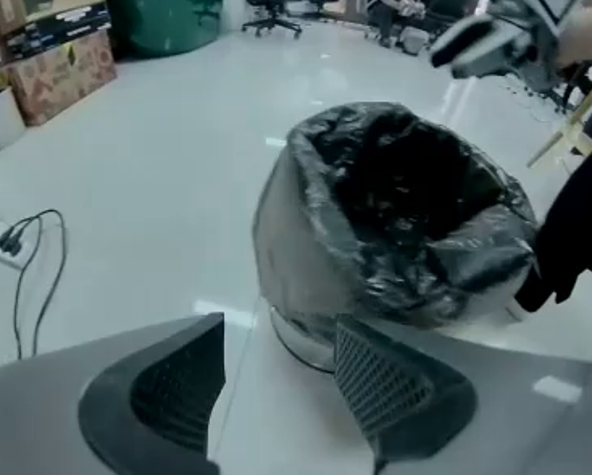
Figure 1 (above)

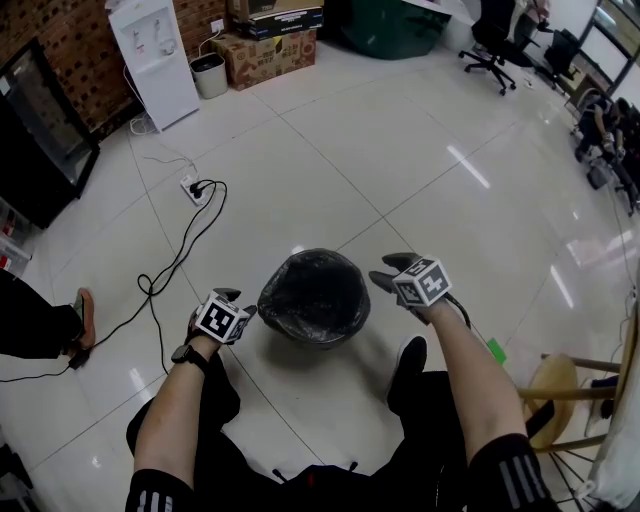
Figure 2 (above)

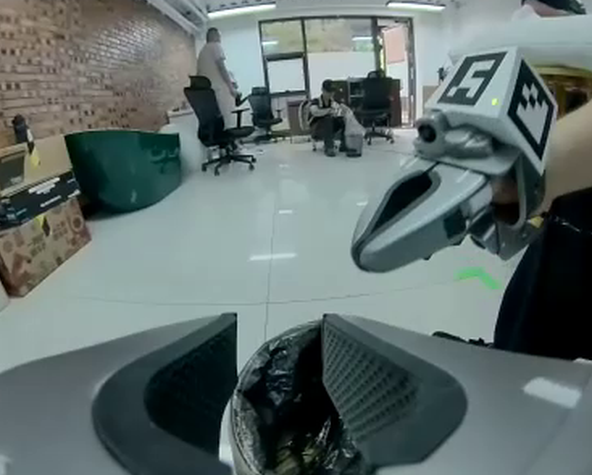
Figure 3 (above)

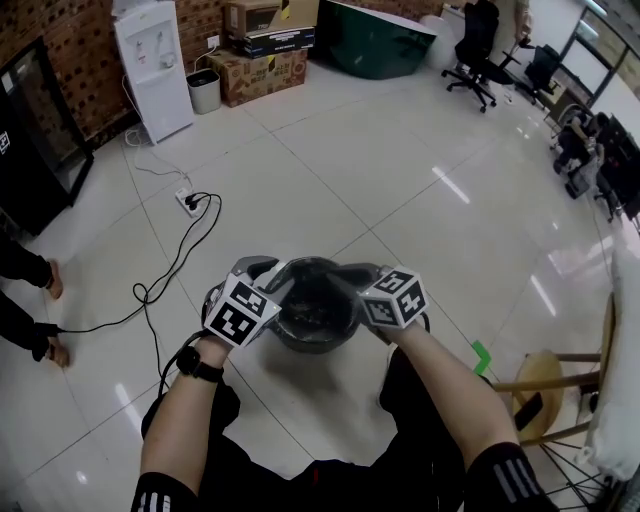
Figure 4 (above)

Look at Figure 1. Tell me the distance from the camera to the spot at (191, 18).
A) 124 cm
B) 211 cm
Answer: A
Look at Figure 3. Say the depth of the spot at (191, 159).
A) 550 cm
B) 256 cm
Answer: B
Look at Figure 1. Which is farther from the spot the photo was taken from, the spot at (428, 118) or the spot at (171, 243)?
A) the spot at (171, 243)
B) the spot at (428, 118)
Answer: B
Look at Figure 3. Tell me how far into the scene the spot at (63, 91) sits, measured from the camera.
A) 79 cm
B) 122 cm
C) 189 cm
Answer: B
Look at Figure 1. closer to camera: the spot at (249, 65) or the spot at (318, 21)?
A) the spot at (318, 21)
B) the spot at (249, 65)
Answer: B
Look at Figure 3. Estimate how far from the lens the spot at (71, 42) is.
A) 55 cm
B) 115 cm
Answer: B
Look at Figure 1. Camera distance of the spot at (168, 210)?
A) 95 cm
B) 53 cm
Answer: B
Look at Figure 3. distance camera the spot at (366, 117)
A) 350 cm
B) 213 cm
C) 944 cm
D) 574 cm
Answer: A
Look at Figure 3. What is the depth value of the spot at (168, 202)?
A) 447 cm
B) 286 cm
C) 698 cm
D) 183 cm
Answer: D
